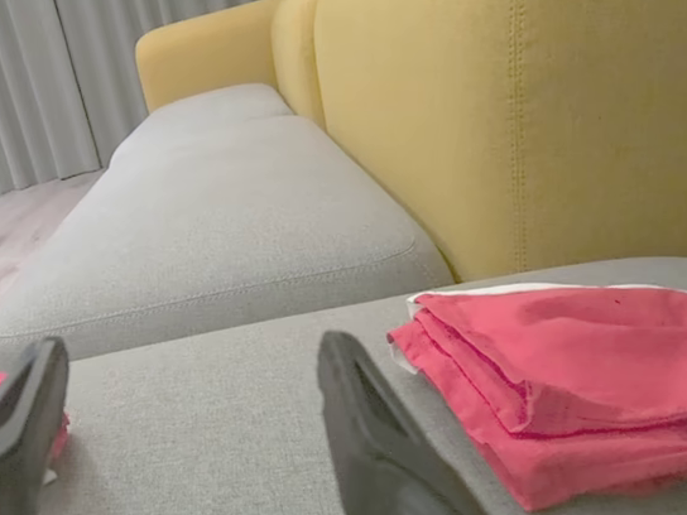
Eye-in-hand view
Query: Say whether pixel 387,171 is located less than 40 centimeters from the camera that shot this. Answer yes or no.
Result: no
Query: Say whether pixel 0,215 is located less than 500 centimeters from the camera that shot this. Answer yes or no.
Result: yes
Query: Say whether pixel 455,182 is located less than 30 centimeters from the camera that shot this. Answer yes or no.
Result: no
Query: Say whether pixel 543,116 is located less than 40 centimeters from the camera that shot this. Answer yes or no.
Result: no
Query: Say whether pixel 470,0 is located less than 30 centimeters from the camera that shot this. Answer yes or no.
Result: no
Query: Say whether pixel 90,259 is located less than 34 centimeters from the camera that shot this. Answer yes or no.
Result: no
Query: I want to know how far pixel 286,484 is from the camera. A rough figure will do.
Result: about 30 centimeters
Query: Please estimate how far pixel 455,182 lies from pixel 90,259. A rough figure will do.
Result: about 44 centimeters
